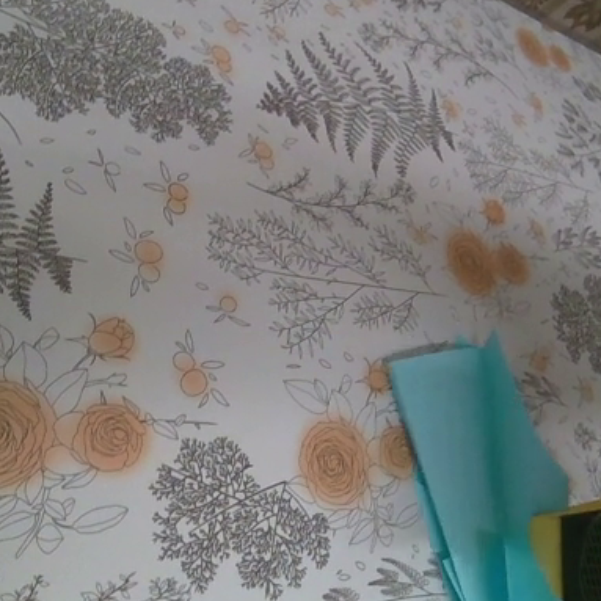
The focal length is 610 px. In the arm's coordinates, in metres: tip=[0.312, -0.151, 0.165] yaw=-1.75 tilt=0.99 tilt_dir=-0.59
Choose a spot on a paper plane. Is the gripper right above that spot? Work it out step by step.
Paper plane: at (479, 495)
Where the gripper would land: (57, 575)
Gap right in the picture ≈ 0.208 m
Gap up in the picture ≈ 0.040 m
Picture right, in the arm's axes = (cos(yaw), sin(yaw)) = (cos(-1.75), sin(-1.75)) = (-0.178, -0.984)
Picture up, in the arm's axes = (-sin(yaw), cos(yaw)) = (0.984, -0.178)
Move = gap right * picture right + gap up * picture up = 0.208 * (-0.178, -0.984) + 0.040 * (0.984, -0.178) = (0.002, -0.212) m
Goal = tip + move = (0.312, -0.151) + (0.002, -0.212) = (0.314, -0.363) m
Distance to move = sqrt(0.002^2 + (-0.212)^2) = 0.212 m
Lined up (within 0.02 m)? 0.212 >= 0.02, so no
